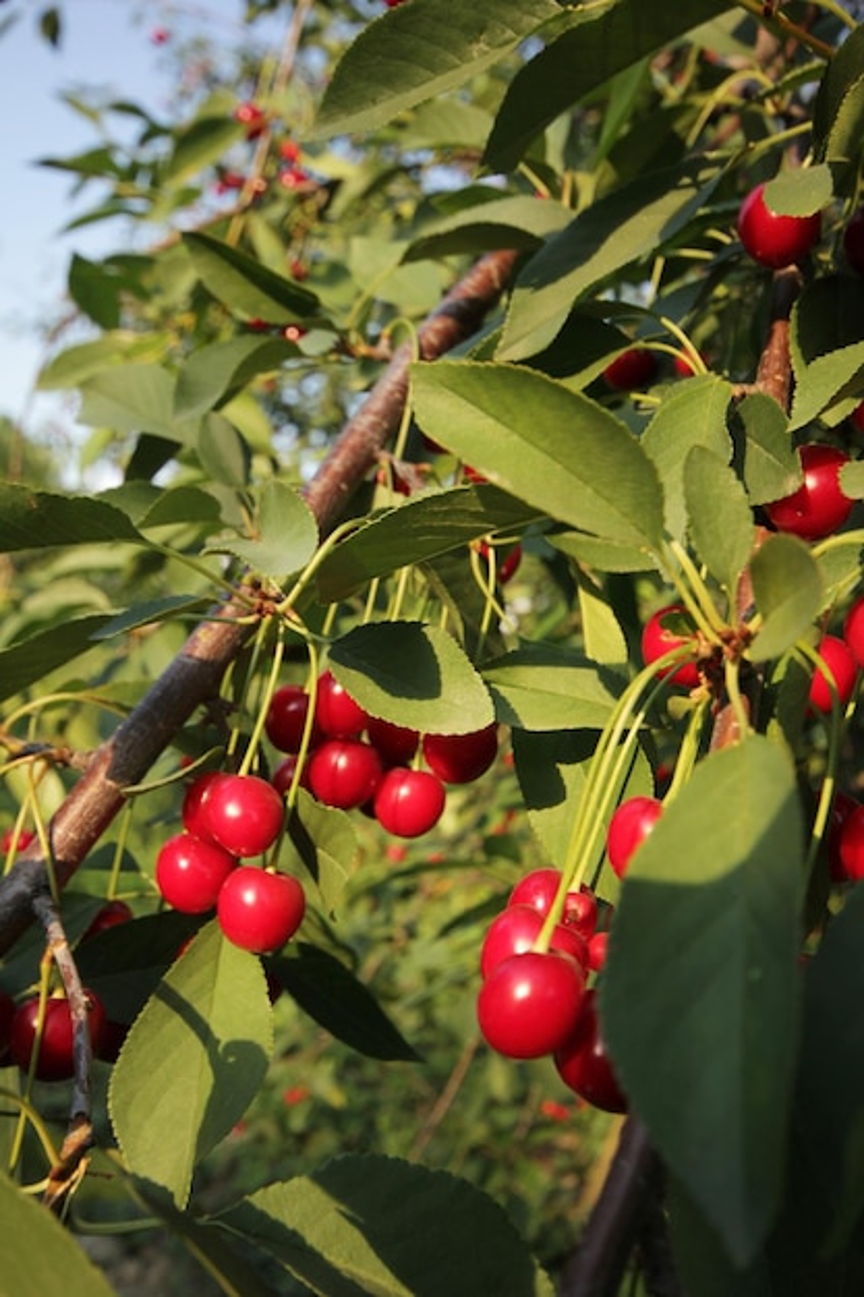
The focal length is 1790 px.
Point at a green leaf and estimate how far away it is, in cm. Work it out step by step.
Position in the image: (713, 985)
Edge pixels: (717, 753), (730, 1254)
Size in the image = √((730 − 717)² + (1254 − 753)²) = 501 px
Actual size ≈ 7.5 cm
Depth = focal length × actual size ÷ size in the image = 1790 × 7.5 ÷ 501 = 26.8 cm
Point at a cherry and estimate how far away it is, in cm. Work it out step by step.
Position in the image: (589, 1061)
Edge pixels: (585, 993), (606, 1111)
Size in the image = √((606 − 585)² + (1111 − 993)²) = 120 px
Actual size ≈ 2.2 cm
Depth = focal length × actual size ÷ size in the image = 1790 × 2.2 ÷ 120 = 32.8 cm
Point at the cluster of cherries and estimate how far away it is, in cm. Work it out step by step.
Position in the image: (548, 987)
Edge pixels: (523, 879), (593, 1105)
Size in the image = √((593 − 523)² + (1105 − 879)²) = 237 px
Actual size ≈ 4.3 cm
Depth = focal length × actual size ÷ size in the image = 1790 × 4.3 ÷ 237 = 32.5 cm
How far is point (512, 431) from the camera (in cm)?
33.5
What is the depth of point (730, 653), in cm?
33.5
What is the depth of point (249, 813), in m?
0.396
